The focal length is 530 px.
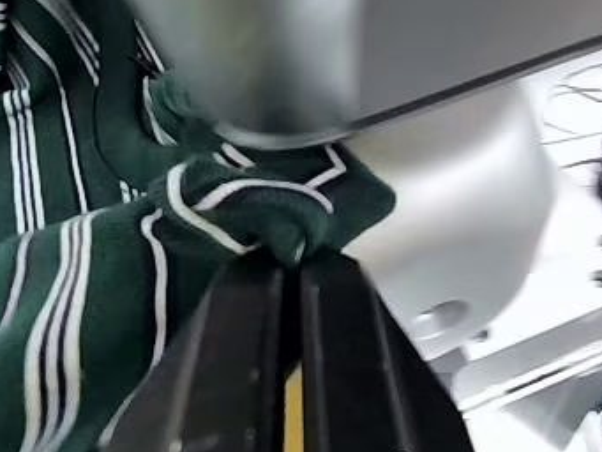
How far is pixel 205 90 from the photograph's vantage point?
0.084m

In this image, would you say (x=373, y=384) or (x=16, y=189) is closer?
(x=373, y=384)

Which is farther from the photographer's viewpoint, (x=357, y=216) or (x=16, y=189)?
(x=16, y=189)

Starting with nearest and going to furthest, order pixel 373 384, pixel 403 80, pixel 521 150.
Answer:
1. pixel 373 384
2. pixel 403 80
3. pixel 521 150

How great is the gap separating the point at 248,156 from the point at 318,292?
3.2 cm

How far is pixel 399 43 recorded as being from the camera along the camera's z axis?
0.262ft

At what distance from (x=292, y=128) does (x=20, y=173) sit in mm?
152

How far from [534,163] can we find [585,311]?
115 millimetres

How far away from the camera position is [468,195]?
150 mm

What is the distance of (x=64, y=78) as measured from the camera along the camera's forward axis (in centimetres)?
22.4

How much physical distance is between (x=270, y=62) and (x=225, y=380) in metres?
0.044

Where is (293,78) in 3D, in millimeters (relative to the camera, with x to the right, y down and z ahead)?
(-1, -22, 79)

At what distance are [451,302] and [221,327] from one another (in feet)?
0.433

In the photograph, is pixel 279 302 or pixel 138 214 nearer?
pixel 279 302

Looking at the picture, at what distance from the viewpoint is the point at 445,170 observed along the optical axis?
14.5 cm

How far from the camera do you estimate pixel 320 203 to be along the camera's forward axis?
0.094m

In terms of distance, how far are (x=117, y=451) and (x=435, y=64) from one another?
0.071 m

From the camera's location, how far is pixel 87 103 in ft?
0.708

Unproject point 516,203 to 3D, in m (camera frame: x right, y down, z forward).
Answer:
(0.063, -0.007, 0.159)

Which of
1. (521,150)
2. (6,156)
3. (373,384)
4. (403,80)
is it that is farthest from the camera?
(6,156)

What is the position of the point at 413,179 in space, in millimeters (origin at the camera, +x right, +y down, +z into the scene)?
(30, -13, 143)

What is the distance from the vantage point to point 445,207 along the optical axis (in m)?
0.149

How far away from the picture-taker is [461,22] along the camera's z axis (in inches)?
3.18
